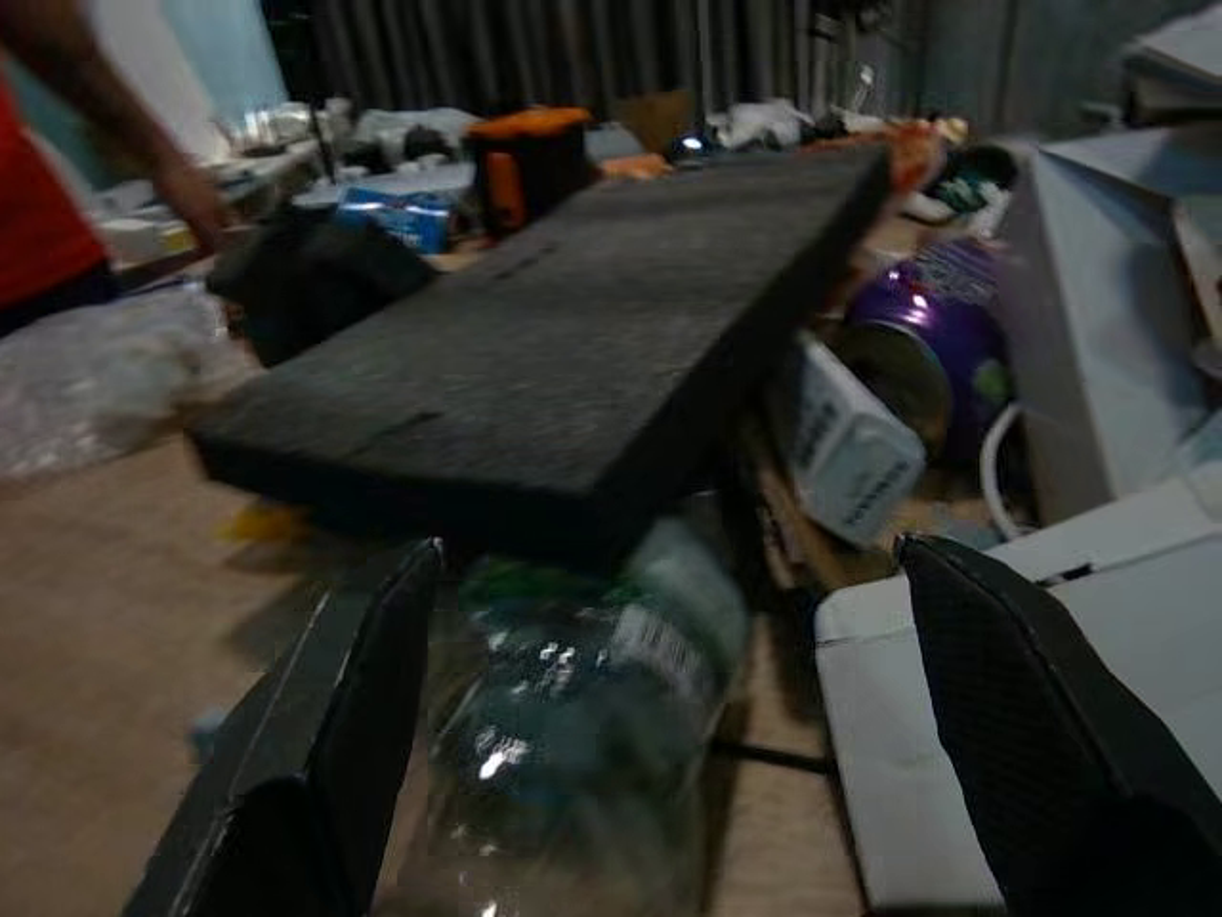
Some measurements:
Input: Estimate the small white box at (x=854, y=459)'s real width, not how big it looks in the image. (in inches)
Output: 1.2 inches wide.
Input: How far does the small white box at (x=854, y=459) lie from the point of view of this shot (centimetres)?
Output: The small white box at (x=854, y=459) sits about 19.2 centimetres away.
